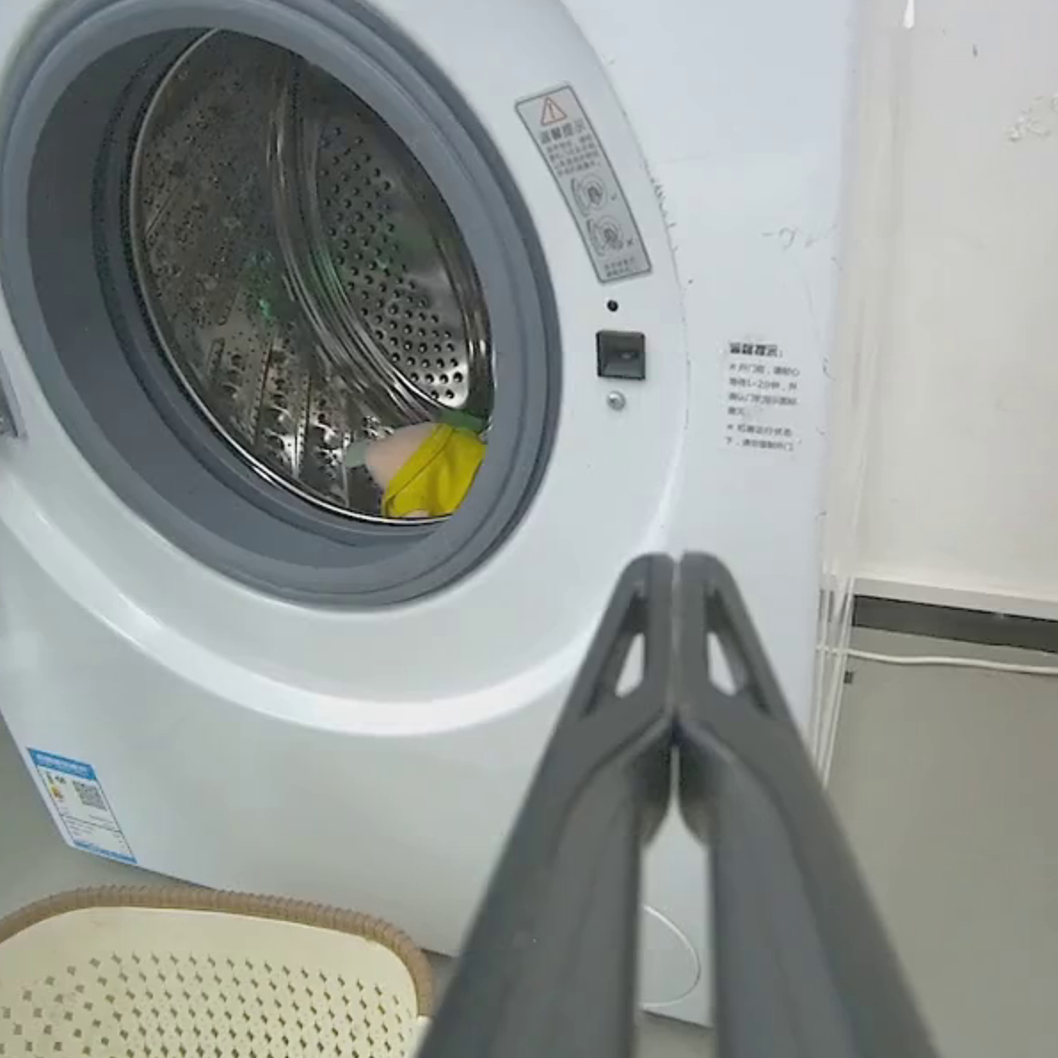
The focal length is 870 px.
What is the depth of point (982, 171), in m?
0.773
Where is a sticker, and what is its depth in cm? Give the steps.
Position in the image: (553, 116)
Endpoints: (543, 94), (630, 276)
Size in the image = √((630 − 543)² + (276 − 94)²) = 202 px
Real size ≈ 8.1 cm
Distance from the camera = focal length × real size / size in the image = 870 × 8.1 / 202 = 34.9 cm
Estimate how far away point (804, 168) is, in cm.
32.2
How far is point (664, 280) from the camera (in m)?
0.374
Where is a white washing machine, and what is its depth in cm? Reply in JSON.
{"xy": [315, 175], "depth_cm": 69.7}
